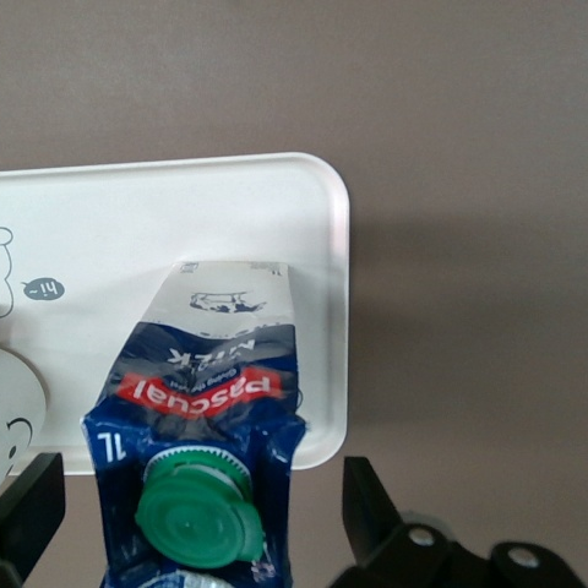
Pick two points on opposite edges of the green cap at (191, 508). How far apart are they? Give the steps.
Actual span ≈ 3.1 cm
Edge pixels: (136, 519), (250, 497)
Apparent span = √((250 − 136)² + (519 − 497)²) = 116 px
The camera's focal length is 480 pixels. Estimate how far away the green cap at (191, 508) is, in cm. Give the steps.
Distance from the camera = focal length × actual span ÷ apparent span = 480 × 3.1 ÷ 116 = 12.8 cm
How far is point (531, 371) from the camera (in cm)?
32.7
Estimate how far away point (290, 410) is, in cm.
13.9
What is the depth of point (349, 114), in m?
0.283
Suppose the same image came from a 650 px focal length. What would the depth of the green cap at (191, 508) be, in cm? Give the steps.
Distance from the camera = focal length × actual span ÷ apparent span = 650 × 3.1 ÷ 116 = 17.4 cm
